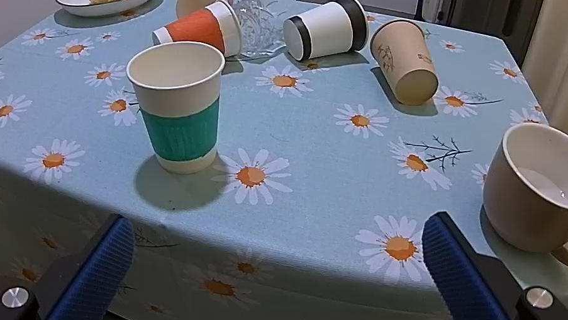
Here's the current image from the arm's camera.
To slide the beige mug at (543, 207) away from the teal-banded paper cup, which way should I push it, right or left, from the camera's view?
right
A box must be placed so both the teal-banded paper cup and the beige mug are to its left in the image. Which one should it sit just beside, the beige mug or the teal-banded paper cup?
the beige mug
